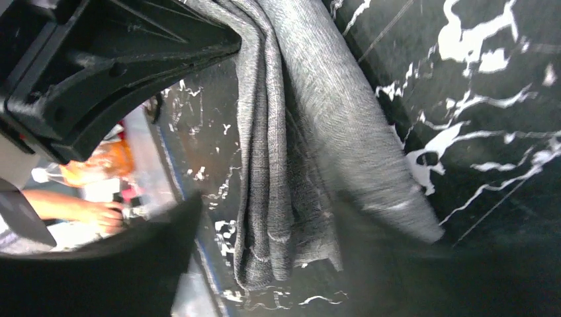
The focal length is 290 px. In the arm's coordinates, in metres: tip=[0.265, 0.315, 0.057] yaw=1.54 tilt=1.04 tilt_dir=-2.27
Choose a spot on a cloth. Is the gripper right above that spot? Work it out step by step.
Cloth: pixel (341, 155)
Spot straight below the gripper: (267, 194)
Offset right in the picture ≈ 0.031 m
Offset up in the picture ≈ 0.026 m
Picture right, in the arm's axes = (cos(yaw), sin(yaw)) = (cos(1.54), sin(1.54)) = (0.031, 1.000)
Picture up, in the arm's axes = (-sin(yaw), cos(yaw)) = (-1.000, 0.031)
Move = offset right × picture right + offset up × picture up = 0.031 × (0.031, 1.000) + 0.026 × (-1.000, 0.031) = (-0.025, 0.032) m
Goal = tip + move = (0.265, 0.315) + (-0.025, 0.032) = (0.240, 0.347) m
Length of the move = √((-0.025)² + 0.032²) = 0.041 m
Lined up (within 0.02 m)? 0.041 ≥ 0.02, so no
